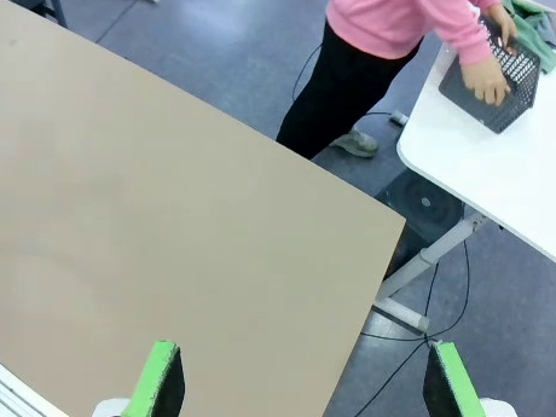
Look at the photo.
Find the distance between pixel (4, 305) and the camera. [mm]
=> 581 mm
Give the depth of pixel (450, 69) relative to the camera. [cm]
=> 100.4 cm
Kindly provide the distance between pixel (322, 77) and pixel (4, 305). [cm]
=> 100.5 cm
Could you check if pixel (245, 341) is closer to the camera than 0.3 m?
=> no
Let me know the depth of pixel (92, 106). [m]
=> 0.783 m
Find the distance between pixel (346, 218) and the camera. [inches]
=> 31.0 in
